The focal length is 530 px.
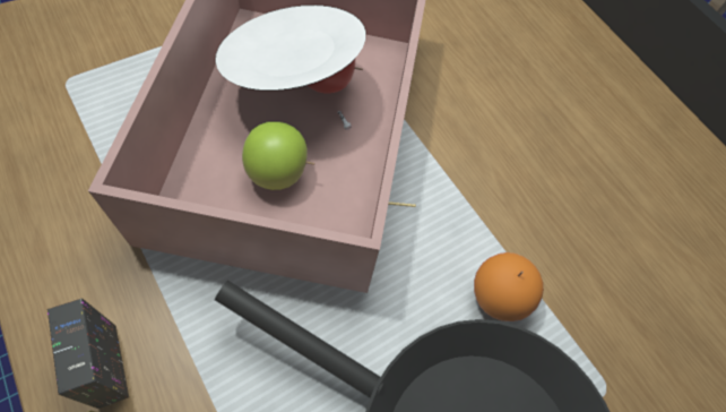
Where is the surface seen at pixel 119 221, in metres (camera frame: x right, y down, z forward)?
(-0.235, 0.015, 0.518)

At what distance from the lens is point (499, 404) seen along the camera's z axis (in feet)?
1.72

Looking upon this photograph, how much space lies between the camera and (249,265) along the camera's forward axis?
1.840 ft

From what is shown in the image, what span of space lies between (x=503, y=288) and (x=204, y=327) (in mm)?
303

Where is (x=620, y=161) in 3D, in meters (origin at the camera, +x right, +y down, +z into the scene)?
(0.337, -0.058, 0.681)

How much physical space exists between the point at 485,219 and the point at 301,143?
9.21 inches

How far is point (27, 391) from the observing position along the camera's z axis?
0.50 m

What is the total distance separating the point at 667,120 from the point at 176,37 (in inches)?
25.31

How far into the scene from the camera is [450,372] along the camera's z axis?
1.753 feet

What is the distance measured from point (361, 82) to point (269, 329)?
36.3cm

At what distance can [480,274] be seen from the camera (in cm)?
54.2

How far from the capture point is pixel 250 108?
2.190ft

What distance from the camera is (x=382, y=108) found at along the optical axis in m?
0.69

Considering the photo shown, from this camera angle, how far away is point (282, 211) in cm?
60.4

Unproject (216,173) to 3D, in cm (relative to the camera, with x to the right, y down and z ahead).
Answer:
(-17.0, -3.8, 62.0)

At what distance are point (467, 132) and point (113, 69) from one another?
18.16 inches

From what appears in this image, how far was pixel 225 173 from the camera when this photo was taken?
0.62 m

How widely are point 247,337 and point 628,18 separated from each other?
68.8 centimetres
